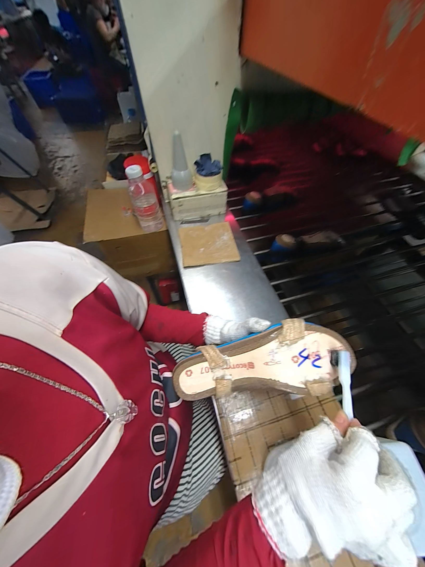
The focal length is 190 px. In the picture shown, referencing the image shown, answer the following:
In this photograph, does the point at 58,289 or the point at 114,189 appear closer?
the point at 58,289

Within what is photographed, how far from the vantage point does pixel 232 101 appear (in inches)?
21.57

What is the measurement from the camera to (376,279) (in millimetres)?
901

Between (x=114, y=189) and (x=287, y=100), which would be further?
(x=114, y=189)

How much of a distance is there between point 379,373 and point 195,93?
1361mm

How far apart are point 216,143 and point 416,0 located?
62.6cm

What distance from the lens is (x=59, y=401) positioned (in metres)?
0.147

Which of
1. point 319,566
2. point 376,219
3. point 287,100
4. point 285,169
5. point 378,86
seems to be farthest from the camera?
point 285,169

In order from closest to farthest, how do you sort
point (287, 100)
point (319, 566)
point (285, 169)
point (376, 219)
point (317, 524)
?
point (317, 524), point (319, 566), point (287, 100), point (376, 219), point (285, 169)

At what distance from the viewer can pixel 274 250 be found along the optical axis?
62.3cm

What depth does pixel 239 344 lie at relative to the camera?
275mm

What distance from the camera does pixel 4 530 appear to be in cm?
10.3

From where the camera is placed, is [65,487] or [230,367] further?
[230,367]

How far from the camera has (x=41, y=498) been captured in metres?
0.118

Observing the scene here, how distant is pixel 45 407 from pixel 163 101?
715 mm

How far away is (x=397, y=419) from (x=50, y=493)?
57.5cm

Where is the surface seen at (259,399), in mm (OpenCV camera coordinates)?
(93, 231, 374)

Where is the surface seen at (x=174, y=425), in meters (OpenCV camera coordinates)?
(-0.069, 0.259, 0.342)

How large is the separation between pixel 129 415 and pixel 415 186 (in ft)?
4.620

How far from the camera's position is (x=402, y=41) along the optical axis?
0.623ft

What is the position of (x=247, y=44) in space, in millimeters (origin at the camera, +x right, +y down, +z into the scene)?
(84, -578, 456)

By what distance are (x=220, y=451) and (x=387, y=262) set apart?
3.305 feet

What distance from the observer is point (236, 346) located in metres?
0.276
